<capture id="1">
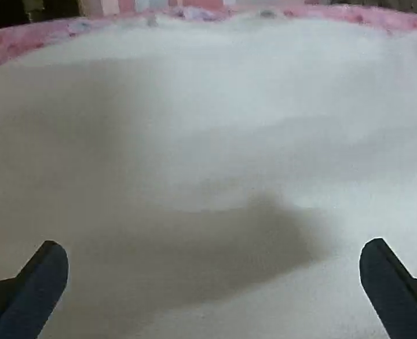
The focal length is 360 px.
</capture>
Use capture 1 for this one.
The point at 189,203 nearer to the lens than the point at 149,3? Yes.
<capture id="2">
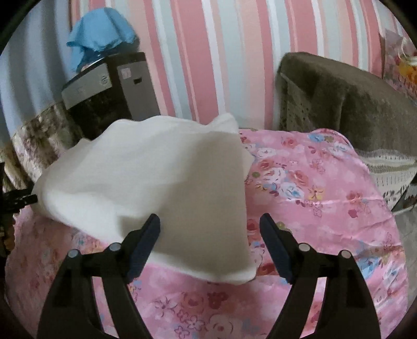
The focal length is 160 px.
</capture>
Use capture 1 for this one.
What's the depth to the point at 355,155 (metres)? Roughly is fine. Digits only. 0.20
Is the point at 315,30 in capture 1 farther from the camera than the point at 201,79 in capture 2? No.
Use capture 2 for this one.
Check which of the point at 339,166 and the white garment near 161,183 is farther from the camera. point at 339,166
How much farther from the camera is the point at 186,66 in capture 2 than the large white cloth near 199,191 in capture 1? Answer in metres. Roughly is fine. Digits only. 0.47
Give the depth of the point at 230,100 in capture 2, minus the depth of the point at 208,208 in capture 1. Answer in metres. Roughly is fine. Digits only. 0.56
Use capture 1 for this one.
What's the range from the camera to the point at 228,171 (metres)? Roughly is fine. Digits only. 0.19
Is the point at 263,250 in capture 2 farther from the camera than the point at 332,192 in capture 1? No.
